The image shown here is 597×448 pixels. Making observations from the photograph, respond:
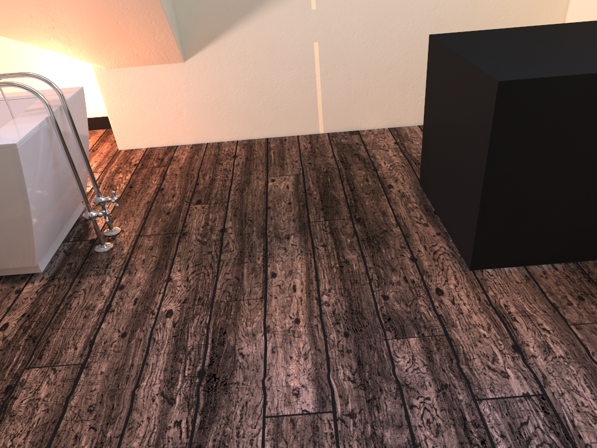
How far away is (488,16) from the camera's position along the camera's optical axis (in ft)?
10.7

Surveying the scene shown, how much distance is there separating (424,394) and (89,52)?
112 inches

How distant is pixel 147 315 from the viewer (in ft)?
6.66

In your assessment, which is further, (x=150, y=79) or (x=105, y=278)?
(x=150, y=79)

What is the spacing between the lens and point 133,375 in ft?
5.78

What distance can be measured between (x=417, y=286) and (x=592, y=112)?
2.82 feet

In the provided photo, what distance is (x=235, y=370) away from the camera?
1.75 m

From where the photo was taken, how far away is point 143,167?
3.35 m

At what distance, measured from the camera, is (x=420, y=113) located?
11.8 feet

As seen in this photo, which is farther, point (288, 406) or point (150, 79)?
point (150, 79)

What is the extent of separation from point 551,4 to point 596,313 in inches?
90.2

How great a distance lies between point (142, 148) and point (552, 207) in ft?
8.94

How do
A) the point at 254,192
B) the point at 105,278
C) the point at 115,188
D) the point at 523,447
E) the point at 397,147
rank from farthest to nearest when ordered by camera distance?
the point at 397,147, the point at 115,188, the point at 254,192, the point at 105,278, the point at 523,447

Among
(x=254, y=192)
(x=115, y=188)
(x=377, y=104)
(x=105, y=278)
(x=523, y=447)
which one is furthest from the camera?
(x=377, y=104)

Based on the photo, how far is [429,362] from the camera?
5.62 ft

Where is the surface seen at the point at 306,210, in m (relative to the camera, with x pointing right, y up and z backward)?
(0.04, 0.18, -2.67)

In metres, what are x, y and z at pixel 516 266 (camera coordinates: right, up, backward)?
(0.90, -0.09, -2.12)

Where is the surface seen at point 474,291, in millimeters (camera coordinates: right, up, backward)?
(683, -181, -2006)

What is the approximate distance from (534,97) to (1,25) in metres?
2.85

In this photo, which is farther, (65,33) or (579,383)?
(65,33)

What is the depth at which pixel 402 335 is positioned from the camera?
1.83m

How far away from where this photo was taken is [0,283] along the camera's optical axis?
2.30 meters

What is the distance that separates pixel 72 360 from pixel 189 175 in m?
1.58
